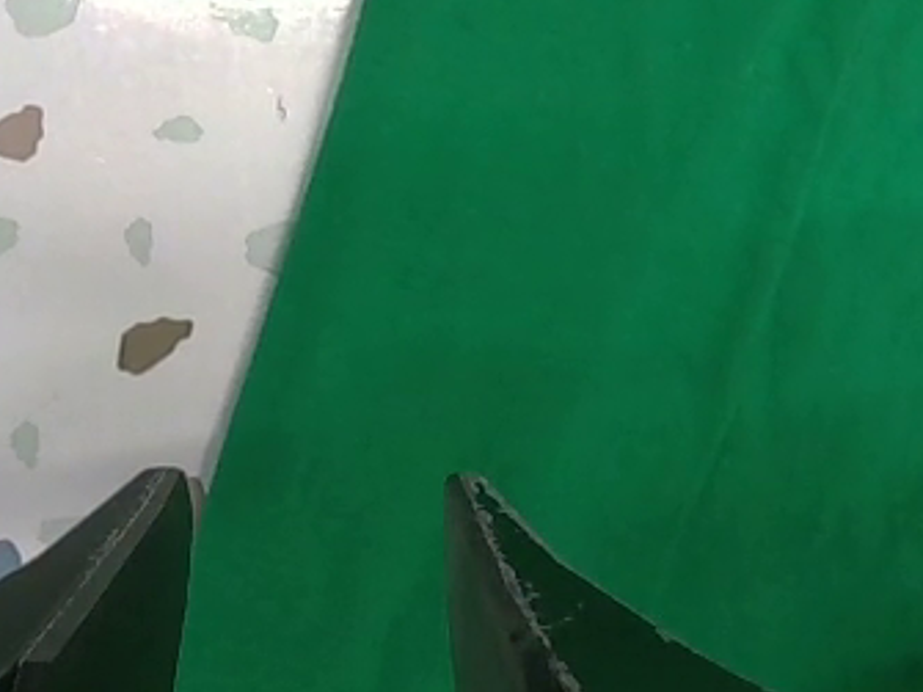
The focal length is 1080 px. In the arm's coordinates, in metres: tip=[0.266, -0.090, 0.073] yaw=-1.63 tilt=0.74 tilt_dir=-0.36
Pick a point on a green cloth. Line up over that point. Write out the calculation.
Green cloth: pixel (792, 37)
Going straight down, the gripper lands at: (242, 396)
Offset right in the image: about 0.119 m
Offset up in the image: about 0.071 m
Image right, in the arm's axes = (cos(yaw), sin(yaw)) = (cos(-1.63), sin(-1.63)) = (-0.059, -0.998)
Image up, in the arm's axes = (-sin(yaw), cos(yaw)) = (0.998, -0.059)
Move = offset right * image right + offset up * image up = 0.119 * (-0.059, -0.998) + 0.071 * (0.998, -0.059) = (0.064, -0.123) m
Target = tip + move = (0.266, -0.090) + (0.064, -0.123) = (0.330, -0.213) m
Distance to move = sqrt(0.064^2 + (-0.123)^2) = 0.139 m
Lined up to begin with (within 0.02 m)? 0.139 >= 0.02, so no
